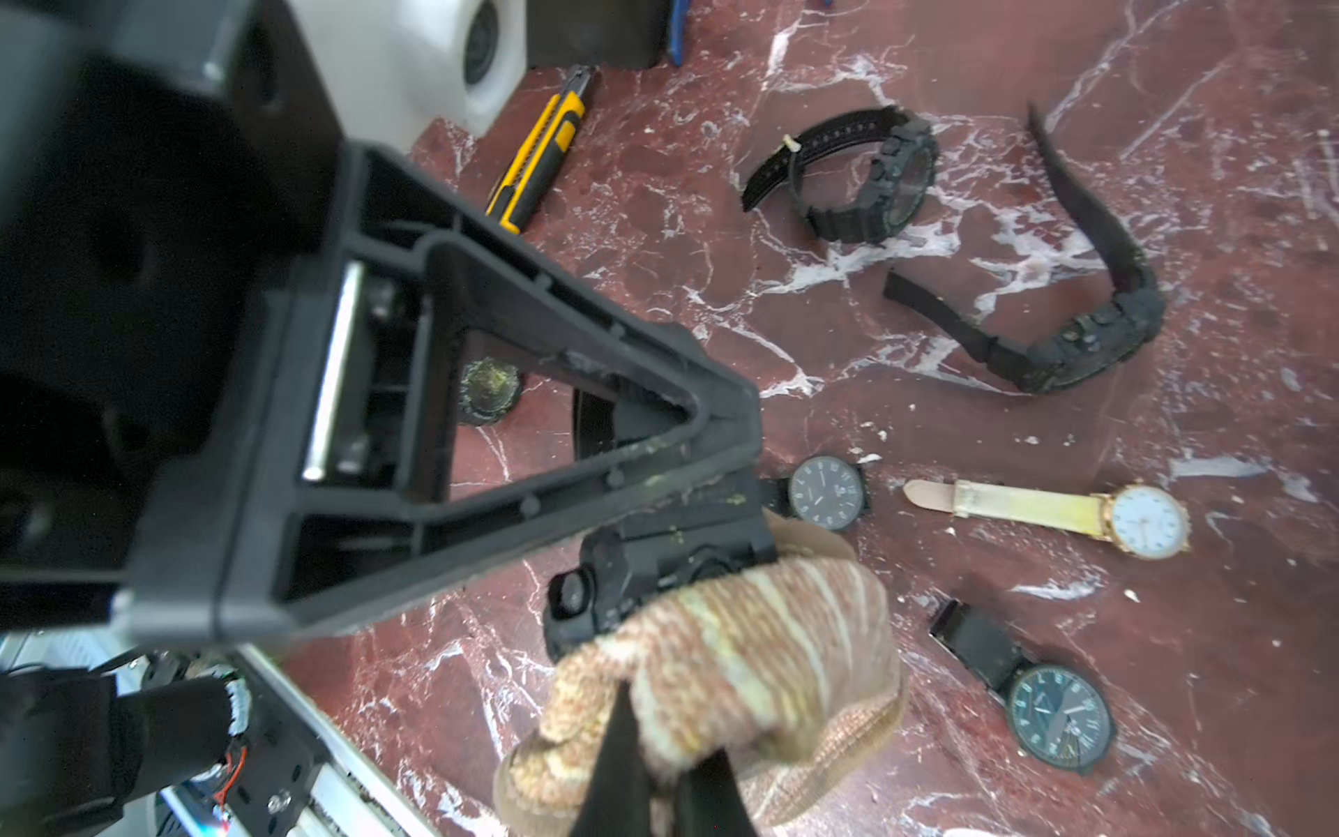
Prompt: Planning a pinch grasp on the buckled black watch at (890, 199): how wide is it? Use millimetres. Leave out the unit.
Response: 89

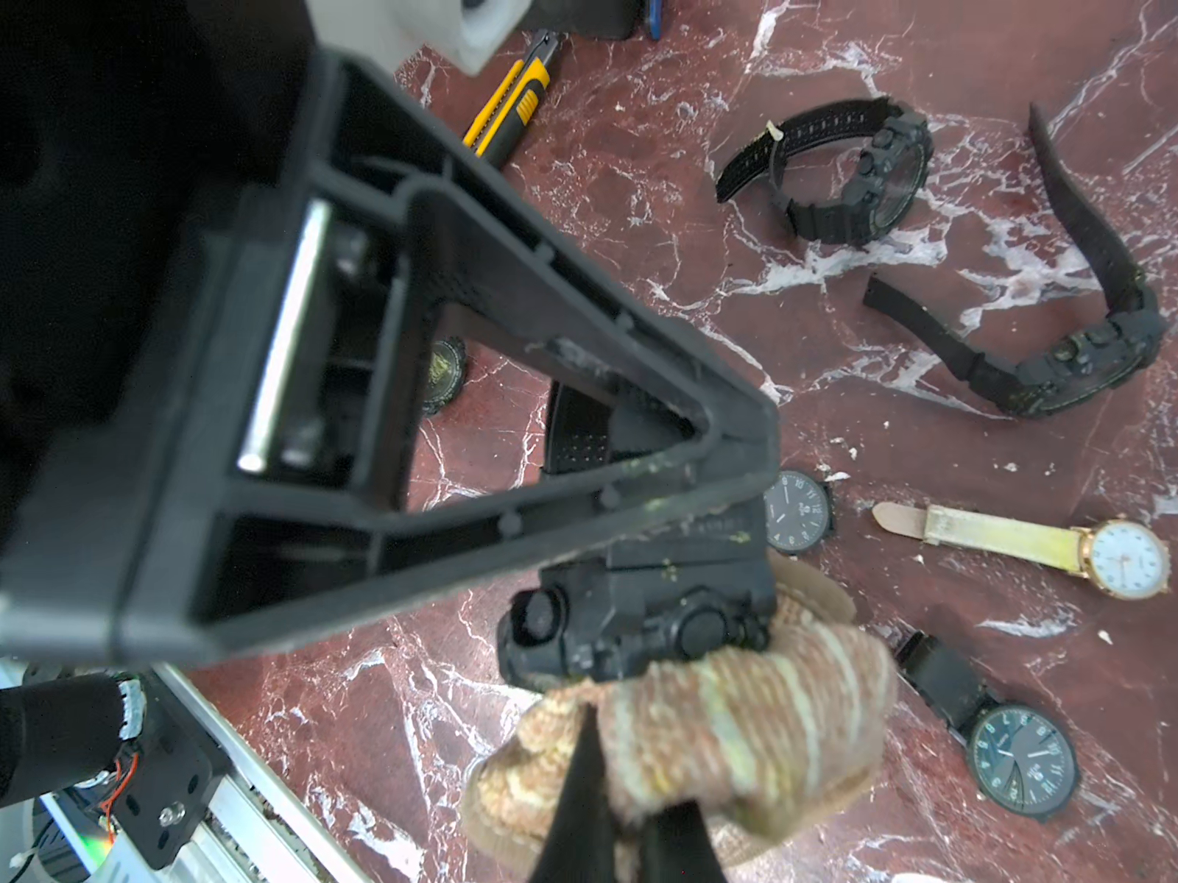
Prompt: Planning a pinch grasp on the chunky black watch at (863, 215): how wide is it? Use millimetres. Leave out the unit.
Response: 90

